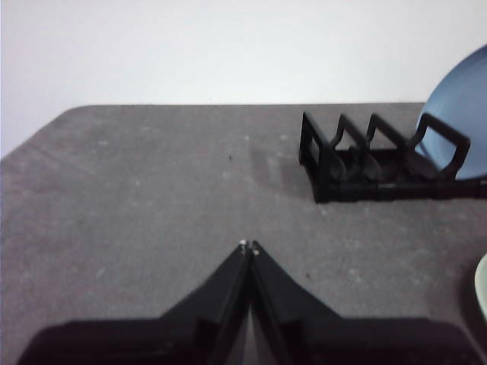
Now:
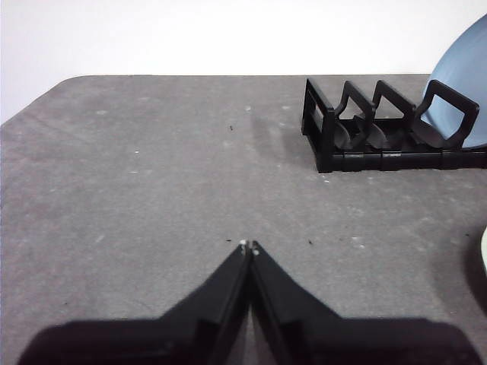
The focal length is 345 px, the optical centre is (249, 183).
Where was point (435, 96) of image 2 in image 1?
[428, 127]
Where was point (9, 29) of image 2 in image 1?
[15, 61]
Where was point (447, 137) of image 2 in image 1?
[440, 168]
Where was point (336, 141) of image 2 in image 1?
[332, 172]
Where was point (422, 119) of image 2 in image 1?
[416, 149]
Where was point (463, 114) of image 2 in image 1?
[455, 146]
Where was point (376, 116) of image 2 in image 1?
[371, 147]
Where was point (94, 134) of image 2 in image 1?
[96, 166]
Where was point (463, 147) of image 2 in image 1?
[457, 178]
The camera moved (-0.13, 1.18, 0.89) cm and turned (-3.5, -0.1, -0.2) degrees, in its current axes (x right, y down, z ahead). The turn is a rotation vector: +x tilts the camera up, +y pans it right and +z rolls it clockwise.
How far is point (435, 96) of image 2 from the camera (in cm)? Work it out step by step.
In image 1: (428, 127)
Lens distortion: small
Corrected for the turn = (428, 127) rotated by (3.5, 0.1, 0.2) degrees = (431, 106)
Disparity in y = 106 - 96 = 10 px
Pixels from centre = 106 - 183 = -77 px
Depth = (focal length · move down - pixels from centre · move ahead) / disparity = (345 · 1.18 - (-77) · 0.89) / 10 = (407.1 - (-68.53)) / 10 = 475.63 / 10 = 47.6 cm
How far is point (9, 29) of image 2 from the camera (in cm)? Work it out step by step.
In image 1: (15, 61)
Lens distortion: small
Corrected for the turn = (15, 61) rotated by (3.5, 0.1, 0.2) degrees = (11, 36)
Disparity in y = 36 - 29 = 7 px, too small to triangulate
Depth ≈ 67.9 cm
